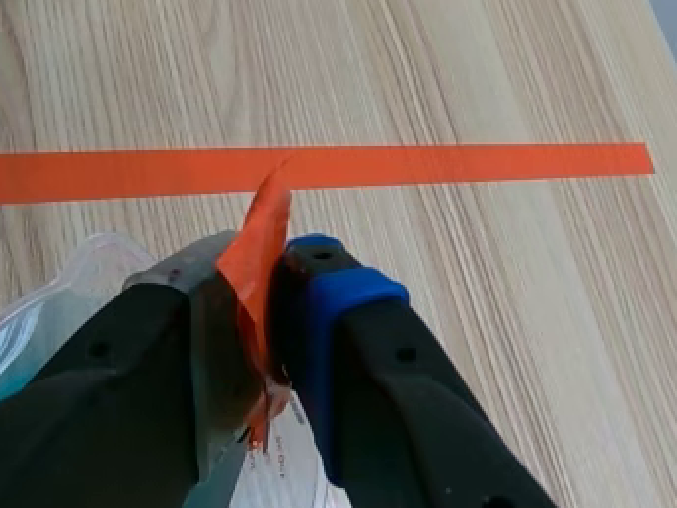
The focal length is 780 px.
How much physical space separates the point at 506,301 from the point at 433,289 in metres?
0.041

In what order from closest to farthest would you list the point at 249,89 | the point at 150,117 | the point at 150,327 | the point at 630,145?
the point at 150,327, the point at 150,117, the point at 249,89, the point at 630,145

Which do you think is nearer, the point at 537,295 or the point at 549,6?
the point at 537,295

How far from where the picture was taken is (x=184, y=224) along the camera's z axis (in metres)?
0.305

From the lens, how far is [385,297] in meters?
0.109

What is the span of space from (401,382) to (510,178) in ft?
1.055

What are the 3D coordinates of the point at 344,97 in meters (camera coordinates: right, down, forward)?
(0.003, -0.073, 0.364)

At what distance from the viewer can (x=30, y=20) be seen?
12.08 inches

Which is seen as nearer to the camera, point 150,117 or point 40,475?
point 40,475

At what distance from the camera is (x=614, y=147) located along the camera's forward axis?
0.441m

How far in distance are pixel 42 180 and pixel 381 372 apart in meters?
0.230

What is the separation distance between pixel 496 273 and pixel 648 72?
0.208 meters

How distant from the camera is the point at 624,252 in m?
0.413

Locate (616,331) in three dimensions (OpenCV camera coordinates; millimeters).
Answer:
(141, 39, 390)

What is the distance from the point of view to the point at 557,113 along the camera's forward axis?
42.8cm

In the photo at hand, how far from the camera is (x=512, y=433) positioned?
1.114 feet

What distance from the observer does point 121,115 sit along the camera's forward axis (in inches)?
12.17
